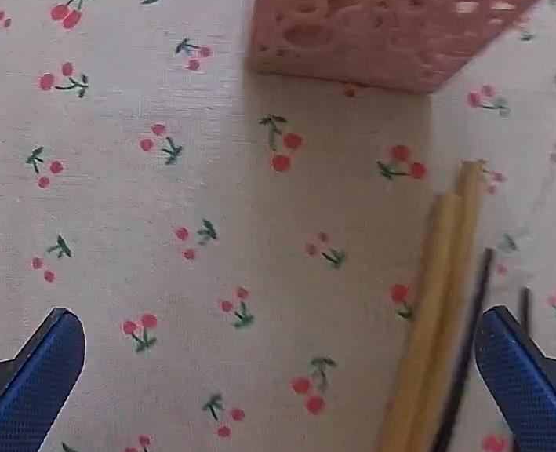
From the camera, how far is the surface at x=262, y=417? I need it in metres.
0.143 metres.
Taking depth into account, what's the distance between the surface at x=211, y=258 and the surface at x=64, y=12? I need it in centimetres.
My estimate is 10.0 centimetres.
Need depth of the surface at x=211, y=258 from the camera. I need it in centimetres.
Estimated at 14.6 centimetres.
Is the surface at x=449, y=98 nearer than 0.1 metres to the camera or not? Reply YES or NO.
NO
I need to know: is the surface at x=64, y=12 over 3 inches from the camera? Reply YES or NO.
YES
